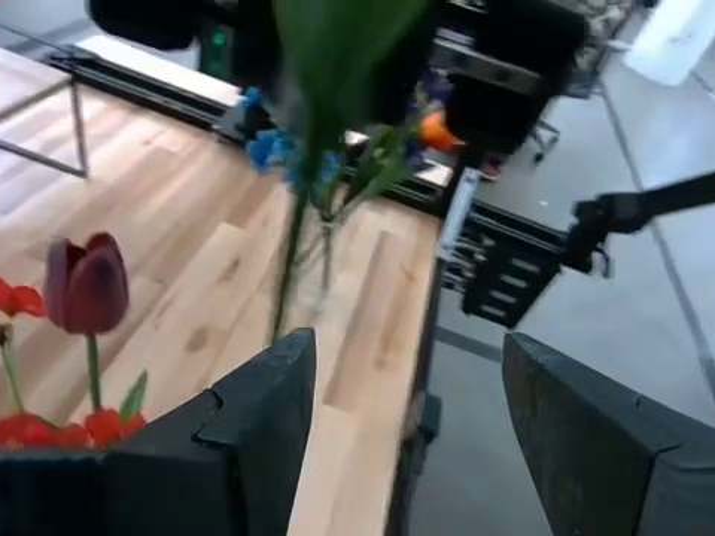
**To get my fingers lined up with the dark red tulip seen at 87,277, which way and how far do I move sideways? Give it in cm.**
13.4 cm left

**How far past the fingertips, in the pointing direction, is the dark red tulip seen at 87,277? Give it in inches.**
Roughly 3.8 in

